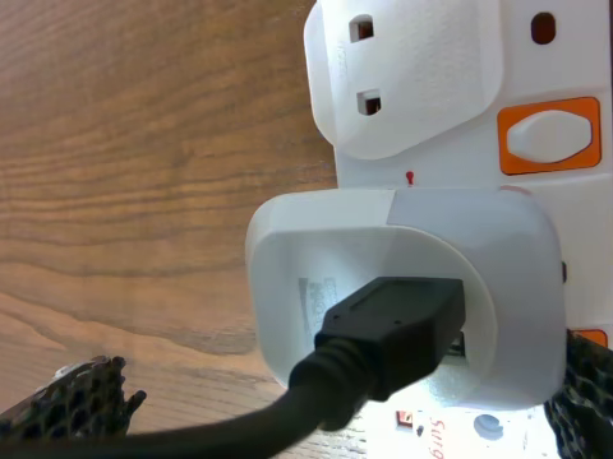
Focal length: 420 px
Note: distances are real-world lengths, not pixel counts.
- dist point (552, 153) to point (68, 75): 21.4 cm.
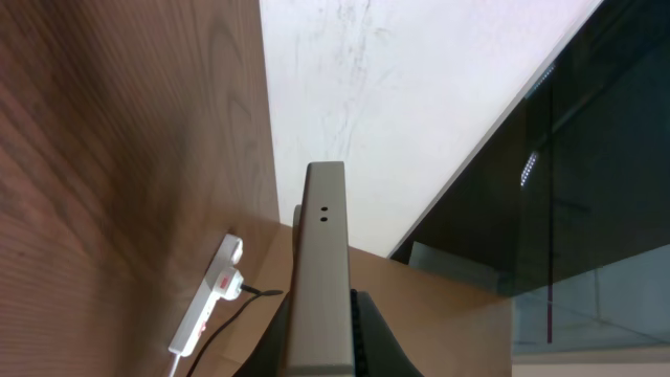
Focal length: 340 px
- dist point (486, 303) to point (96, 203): 102.2 cm.
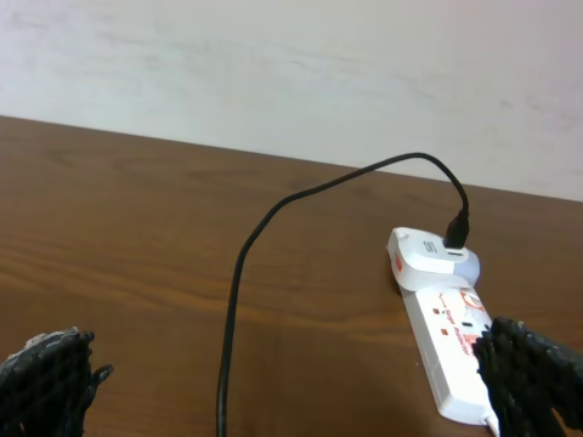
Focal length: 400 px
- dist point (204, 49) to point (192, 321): 38.6 cm.
